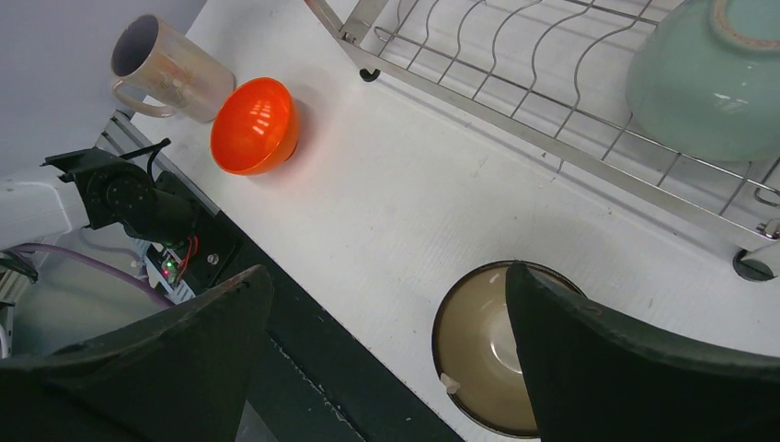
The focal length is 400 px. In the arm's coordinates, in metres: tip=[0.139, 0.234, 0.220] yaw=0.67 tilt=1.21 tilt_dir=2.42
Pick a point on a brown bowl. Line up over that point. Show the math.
Brown bowl: pixel (475, 349)
Going straight down, the gripper lands at: (489, 308)
Gap right in the image ~ -0.014 m
Gap up in the image ~ -0.029 m
Image right, in the arm's axes = (cos(yaw), sin(yaw)) = (cos(0.67), sin(0.67)) = (0.784, 0.621)
Image up, in the arm's axes = (-sin(yaw), cos(yaw)) = (-0.621, 0.784)
Move = gap right * image right + gap up * image up = -0.014 * (0.784, 0.621) + (-0.029) * (-0.621, 0.784) = (0.007, -0.031) m
Goal = tip + move = (0.139, 0.234) + (0.007, -0.031) = (0.146, 0.203) m
Distance to move = sqrt(0.007**2 + (-0.031)**2) = 0.032 m
Lined up before the move (within 0.02 m)? 0.032 >= 0.02, so no
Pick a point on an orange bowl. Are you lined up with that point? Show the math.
Orange bowl: pixel (256, 129)
Going straight down, the gripper lands at: (489, 308)
Gap right in the image ~ -0.254 m
Gap up in the image ~ 0.214 m
Image right, in the arm's axes = (cos(yaw), sin(yaw)) = (cos(0.67), sin(0.67)) = (0.784, 0.621)
Image up, in the arm's axes = (-sin(yaw), cos(yaw)) = (-0.621, 0.784)
Move = gap right * image right + gap up * image up = -0.254 * (0.784, 0.621) + 0.214 * (-0.621, 0.784) = (-0.332, 0.010) m
Goal = tip + move = (0.139, 0.234) + (-0.332, 0.010) = (-0.193, 0.244) m
Distance to move = sqrt((-0.332)**2 + 0.010**2) = 0.332 m
Lined up (within 0.02 m)? 0.332 >= 0.02, so no
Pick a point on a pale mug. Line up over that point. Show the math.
Pale mug: pixel (161, 63)
Going straight down, the gripper lands at: (489, 308)
Gap right in the image ~ -0.338 m
Gap up in the image ~ 0.282 m
Image right, in the arm's axes = (cos(yaw), sin(yaw)) = (cos(0.67), sin(0.67)) = (0.784, 0.621)
Image up, in the arm's axes = (-sin(yaw), cos(yaw)) = (-0.621, 0.784)
Move = gap right * image right + gap up * image up = -0.338 * (0.784, 0.621) + 0.282 * (-0.621, 0.784) = (-0.440, 0.011) m
Goal = tip + move = (0.139, 0.234) + (-0.440, 0.011) = (-0.301, 0.245) m
Distance to move = sqrt((-0.440)**2 + 0.011**2) = 0.440 m
Lined up before the move (within 0.02 m)? 0.440 >= 0.02, so no
